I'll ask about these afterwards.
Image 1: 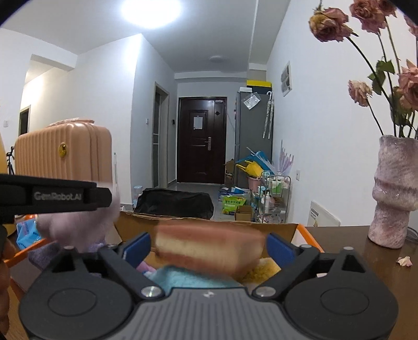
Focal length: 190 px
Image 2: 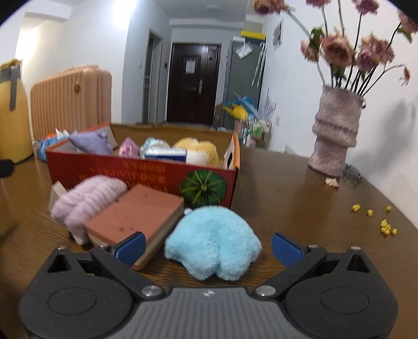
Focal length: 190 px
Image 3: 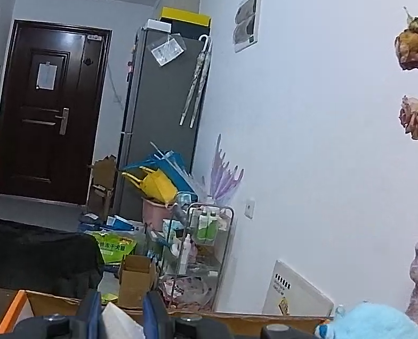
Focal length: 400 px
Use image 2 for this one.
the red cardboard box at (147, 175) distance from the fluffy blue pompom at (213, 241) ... 0.12 m.
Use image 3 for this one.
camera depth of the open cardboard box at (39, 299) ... 0.33 m.
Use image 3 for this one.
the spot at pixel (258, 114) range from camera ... 1.93 m.
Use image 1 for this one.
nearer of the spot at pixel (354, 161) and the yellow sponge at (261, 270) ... The yellow sponge at (261, 270).
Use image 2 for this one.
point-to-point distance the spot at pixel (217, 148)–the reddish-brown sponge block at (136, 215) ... 0.29 m.
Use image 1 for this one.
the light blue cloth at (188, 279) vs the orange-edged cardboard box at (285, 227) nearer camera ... The light blue cloth.
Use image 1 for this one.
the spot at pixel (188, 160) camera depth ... 4.56 m.
